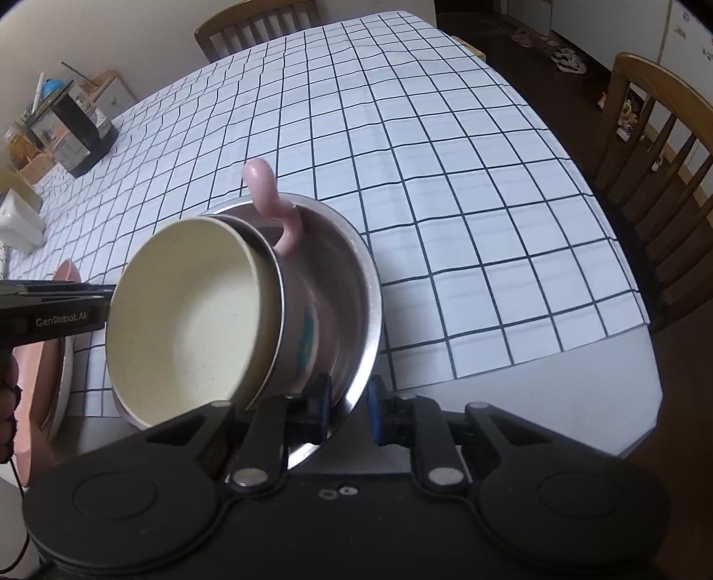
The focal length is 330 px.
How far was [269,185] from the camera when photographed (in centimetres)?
17.3

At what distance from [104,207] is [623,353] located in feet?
2.088

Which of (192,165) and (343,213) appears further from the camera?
(192,165)

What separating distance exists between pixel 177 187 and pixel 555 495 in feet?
1.416

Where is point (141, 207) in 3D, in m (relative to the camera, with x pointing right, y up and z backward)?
(-0.270, 0.124, -0.355)

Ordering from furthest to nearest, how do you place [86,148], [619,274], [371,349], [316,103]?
[86,148] > [316,103] > [619,274] > [371,349]

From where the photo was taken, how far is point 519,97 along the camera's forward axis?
30.2 centimetres

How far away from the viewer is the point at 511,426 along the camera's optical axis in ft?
0.250

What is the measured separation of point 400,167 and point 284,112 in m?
0.193

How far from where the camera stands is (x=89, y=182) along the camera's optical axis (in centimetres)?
45.0

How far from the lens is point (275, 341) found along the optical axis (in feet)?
0.444

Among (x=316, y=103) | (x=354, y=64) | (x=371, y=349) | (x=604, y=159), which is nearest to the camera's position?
(x=371, y=349)

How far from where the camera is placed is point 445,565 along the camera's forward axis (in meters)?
0.036

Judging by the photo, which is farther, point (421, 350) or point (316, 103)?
point (316, 103)

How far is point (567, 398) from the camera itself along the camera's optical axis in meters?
0.175

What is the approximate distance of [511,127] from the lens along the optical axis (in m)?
0.280

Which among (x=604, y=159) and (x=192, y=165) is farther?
(x=604, y=159)

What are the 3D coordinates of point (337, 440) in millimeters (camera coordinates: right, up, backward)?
(-8, -86, -197)

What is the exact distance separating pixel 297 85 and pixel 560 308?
43.1 cm

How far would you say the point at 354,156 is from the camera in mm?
301

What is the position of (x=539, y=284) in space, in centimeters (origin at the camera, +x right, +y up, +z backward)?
(13.6, 1.4, -21.1)

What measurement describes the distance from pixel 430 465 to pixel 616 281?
0.773ft

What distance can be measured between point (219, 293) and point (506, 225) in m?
0.212
